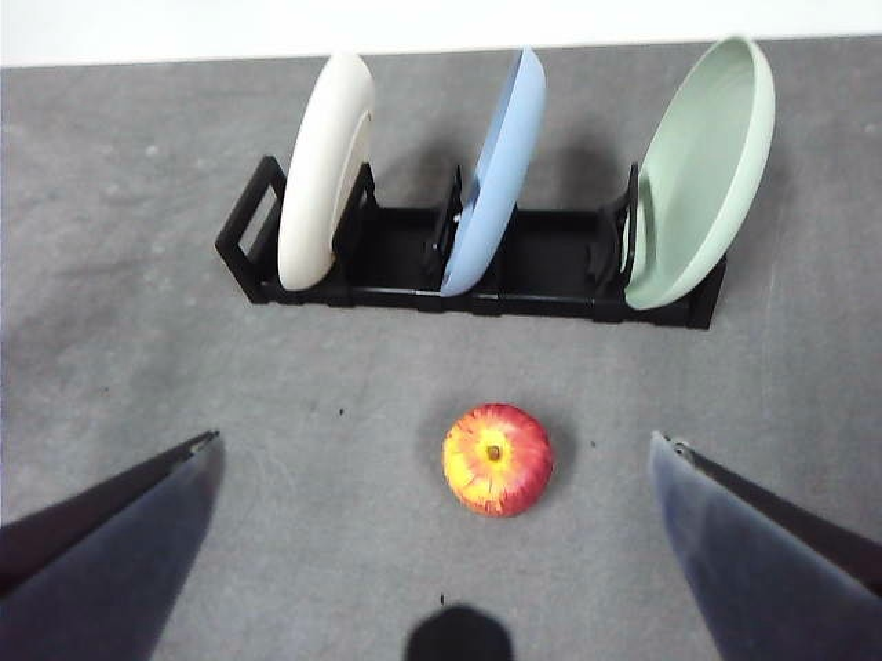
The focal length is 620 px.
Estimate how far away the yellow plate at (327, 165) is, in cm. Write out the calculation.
Real size ≈ 18.3 cm
Edge pixels: (288, 290), (360, 58)
Size in pixels = √((360 − 288)² + (290 − 58)²) = 243 px
Depth = focal length × real size ÷ size in pixels = 620 × 18.3 ÷ 243 = 46.7 cm
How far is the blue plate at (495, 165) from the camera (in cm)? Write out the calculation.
Real size ≈ 17.3 cm
Edge pixels: (456, 296), (539, 61)
Size in pixels = √((539 − 456)² + (296 − 61)²) = 249 px
Depth = focal length × real size ÷ size in pixels = 620 × 17.3 ÷ 249 = 43.1 cm
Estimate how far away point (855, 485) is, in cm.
40.6
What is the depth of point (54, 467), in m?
0.500
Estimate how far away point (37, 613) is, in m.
0.074
